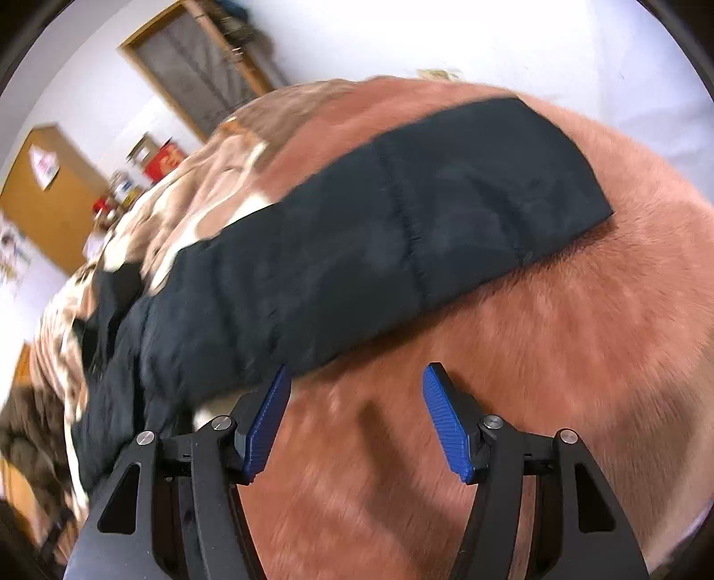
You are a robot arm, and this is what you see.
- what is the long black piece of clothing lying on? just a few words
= a fuzzy reddish-brown blanket
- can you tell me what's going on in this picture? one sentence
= a gripper with blue-tipped fingers is held over a bed with a fuzzy reddish-brown cover and a dark garment stretched across it, with some clutter in the blurry background.
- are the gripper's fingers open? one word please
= yes
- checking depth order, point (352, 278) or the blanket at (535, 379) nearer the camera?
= blanket at (535, 379)
